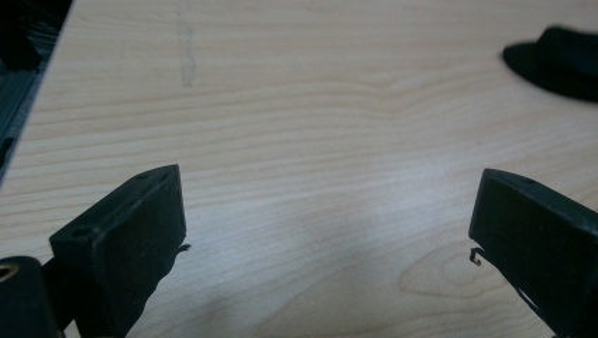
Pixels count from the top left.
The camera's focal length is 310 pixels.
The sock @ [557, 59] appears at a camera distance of 0.21 metres.
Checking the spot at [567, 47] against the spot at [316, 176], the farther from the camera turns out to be the spot at [567, 47].
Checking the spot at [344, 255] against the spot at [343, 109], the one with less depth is the spot at [344, 255].
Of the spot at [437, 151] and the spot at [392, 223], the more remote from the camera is the spot at [437, 151].
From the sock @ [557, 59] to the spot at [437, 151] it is 0.13 metres.
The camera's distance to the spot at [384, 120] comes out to 0.18 metres.
